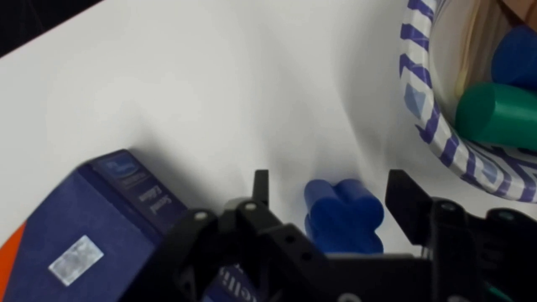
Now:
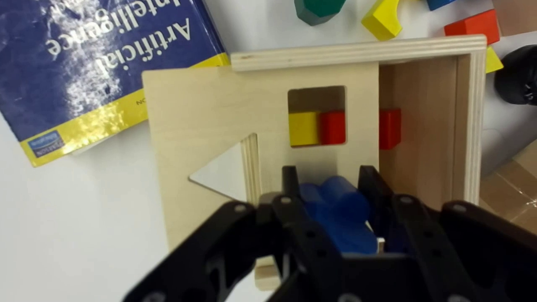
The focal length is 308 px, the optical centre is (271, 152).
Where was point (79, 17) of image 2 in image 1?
out of view
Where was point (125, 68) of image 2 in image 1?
out of view
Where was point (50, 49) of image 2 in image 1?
out of view
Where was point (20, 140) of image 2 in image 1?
out of view
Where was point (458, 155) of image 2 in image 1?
out of view
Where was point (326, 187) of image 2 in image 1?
moved
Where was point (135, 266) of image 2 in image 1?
out of view
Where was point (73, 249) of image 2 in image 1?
out of view
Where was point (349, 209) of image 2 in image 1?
moved
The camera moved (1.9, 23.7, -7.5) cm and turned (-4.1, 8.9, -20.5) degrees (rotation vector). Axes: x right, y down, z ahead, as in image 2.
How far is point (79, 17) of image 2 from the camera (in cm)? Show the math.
Same point in image 1: out of view, so can't triangulate
Depth ≈ 23.8 cm
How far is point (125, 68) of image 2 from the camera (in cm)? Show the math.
Same point in image 1: out of view, so can't triangulate
Depth ≈ 24.7 cm
